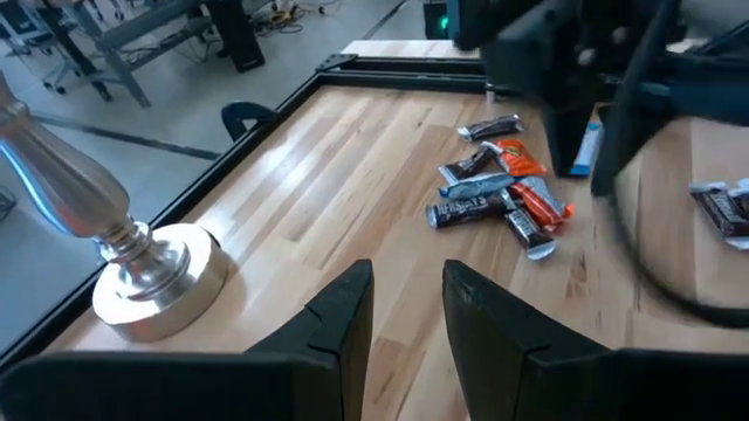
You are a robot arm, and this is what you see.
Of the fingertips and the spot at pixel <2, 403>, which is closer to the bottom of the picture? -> the spot at pixel <2, 403>
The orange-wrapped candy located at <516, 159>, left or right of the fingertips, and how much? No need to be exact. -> 6 in to the right
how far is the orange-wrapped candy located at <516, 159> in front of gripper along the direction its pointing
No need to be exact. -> 12 in
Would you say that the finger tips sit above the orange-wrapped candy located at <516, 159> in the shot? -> no
